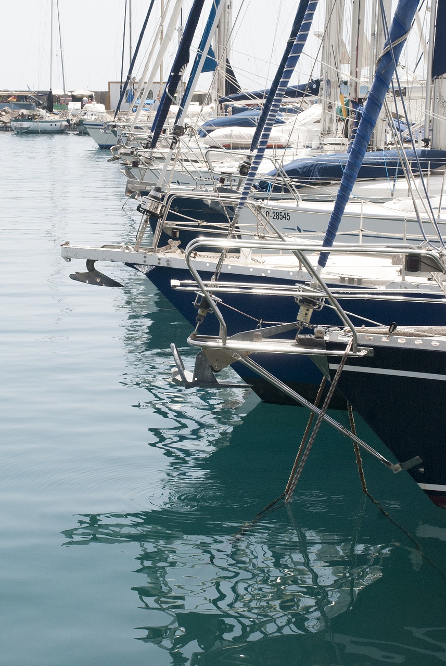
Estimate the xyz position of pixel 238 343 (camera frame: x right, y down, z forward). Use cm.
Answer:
(10, 7, 477)

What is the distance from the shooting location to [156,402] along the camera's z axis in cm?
788

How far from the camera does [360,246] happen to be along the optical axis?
218 inches

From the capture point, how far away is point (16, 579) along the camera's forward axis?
4.72 m

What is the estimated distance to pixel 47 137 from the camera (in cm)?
6862

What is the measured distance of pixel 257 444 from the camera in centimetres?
681

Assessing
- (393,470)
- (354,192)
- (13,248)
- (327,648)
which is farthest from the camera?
(13,248)

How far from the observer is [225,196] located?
10.2 meters

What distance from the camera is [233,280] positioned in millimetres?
7406

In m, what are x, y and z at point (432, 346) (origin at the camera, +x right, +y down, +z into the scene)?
(1.25, 0.08, 4.63)

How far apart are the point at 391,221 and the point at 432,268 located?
3029 mm

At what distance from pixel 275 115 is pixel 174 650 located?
4.58 meters

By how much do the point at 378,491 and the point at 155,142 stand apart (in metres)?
9.07

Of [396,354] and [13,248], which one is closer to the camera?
[396,354]

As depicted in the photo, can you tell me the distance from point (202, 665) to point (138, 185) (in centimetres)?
1040

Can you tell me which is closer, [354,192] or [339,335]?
[339,335]

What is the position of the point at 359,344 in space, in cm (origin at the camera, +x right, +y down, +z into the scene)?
(82, 7, 468)

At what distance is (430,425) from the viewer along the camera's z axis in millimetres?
4918

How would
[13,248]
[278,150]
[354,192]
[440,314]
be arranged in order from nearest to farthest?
[440,314], [354,192], [13,248], [278,150]

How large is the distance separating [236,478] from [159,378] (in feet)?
8.98

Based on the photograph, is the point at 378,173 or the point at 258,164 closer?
the point at 258,164

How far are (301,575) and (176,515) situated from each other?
3.58 ft

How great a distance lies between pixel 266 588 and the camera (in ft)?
15.2
